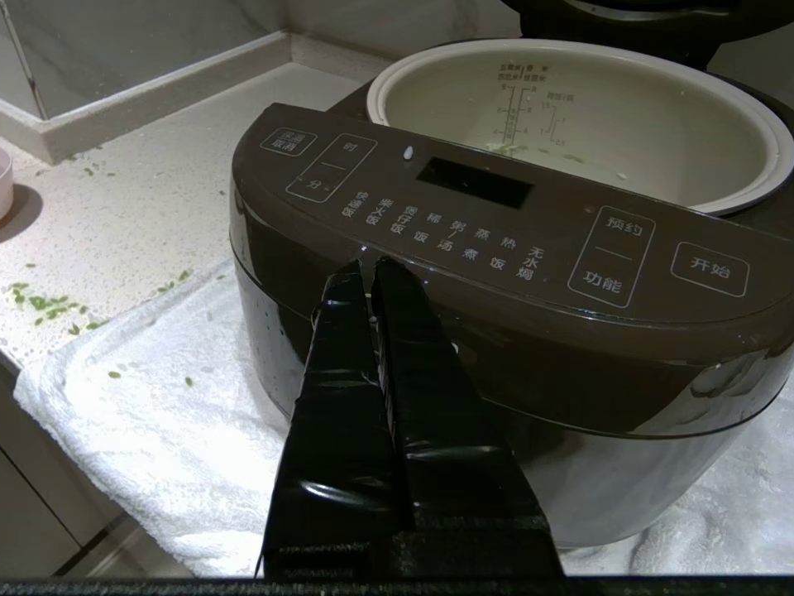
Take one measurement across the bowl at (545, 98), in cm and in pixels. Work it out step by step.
Real size ≈ 23.4 cm
Edge pixels: (403, 59), (793, 166)
Apparent size = sqrt((793 - 403)^2 + (166 - 59)^2) = 404 px
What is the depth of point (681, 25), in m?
0.36
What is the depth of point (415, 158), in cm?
21.8
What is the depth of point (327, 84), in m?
0.77
